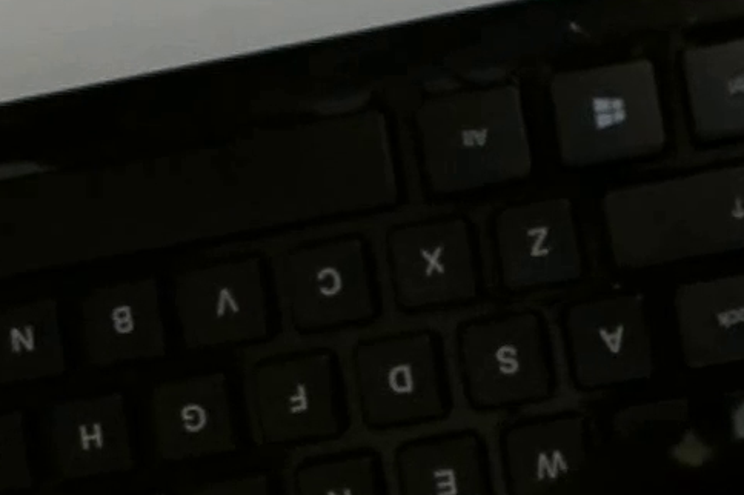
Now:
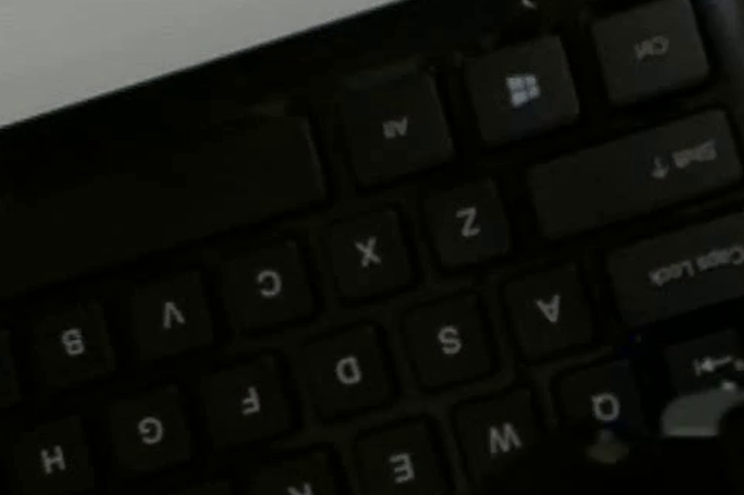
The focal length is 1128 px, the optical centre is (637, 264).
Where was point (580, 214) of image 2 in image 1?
[653, 246]
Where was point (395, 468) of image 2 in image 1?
[439, 483]
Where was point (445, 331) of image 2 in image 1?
[503, 349]
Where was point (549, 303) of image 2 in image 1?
[612, 333]
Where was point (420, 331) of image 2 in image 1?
[478, 347]
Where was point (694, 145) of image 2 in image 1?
out of view
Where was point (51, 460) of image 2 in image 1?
[89, 437]
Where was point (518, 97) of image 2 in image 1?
[603, 120]
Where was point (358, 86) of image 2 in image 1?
[439, 90]
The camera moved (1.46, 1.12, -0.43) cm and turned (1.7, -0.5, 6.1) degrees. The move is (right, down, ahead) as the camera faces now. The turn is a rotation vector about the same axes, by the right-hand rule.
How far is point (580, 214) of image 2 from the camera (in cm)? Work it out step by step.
Same point in image 1: (653, 246)
Lens distortion: small
Without the rotation = (653, 246) rotated by (-1.7, 0.5, -6.1) degrees = (663, 277)
Shift in x = 663 − 580 = 83 px
Pixels from centre = 663 − 637 = 26 px
Depth = (focal length × move right − pixels from centre × move ahead) ÷ shift = (1128 × 1.46 − 26 × (-0.43)) ÷ 83 = (1646.88 − (-11.18)) ÷ 83 = 1658.06 ÷ 83 = 20.0 cm
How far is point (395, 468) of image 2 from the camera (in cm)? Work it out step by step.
Same point in image 1: (439, 483)
Lens distortion: small
Without the rotation = (439, 483) rotated by (-1.7, 0.5, -6.1) degrees = (474, 537)
Shift in x = 474 − 395 = 79 px
Pixels from centre = 474 − 637 = -163 px
Depth = (focal length × move right − pixels from centre × move ahead) ÷ shift = (1128 × 1.46 − (-163) × (-0.43)) ÷ 79 = (1646.88 − 70.09) ÷ 79 = 1576.79 ÷ 79 = 20.0 cm
